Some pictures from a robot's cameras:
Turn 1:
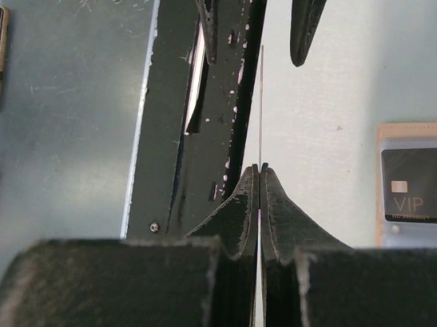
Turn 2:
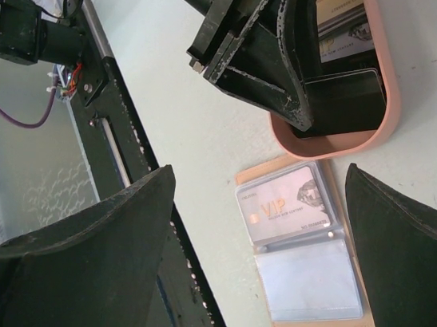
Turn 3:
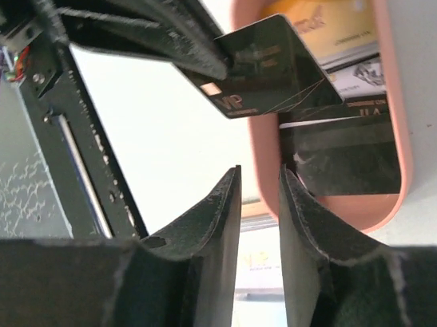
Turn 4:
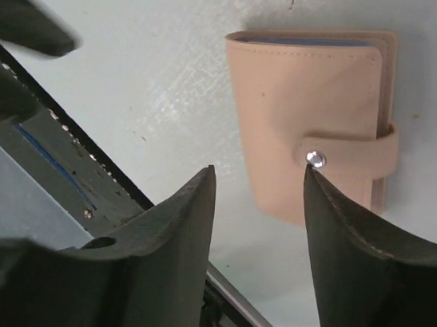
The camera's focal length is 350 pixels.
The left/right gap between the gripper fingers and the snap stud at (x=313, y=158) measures 1.0 inches to the right.
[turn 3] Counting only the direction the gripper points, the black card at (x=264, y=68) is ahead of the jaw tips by 1.8 inches.
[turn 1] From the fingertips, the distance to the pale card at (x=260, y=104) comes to 7.1 inches.
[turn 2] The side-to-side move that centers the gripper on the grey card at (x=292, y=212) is 1.1 inches to the right.
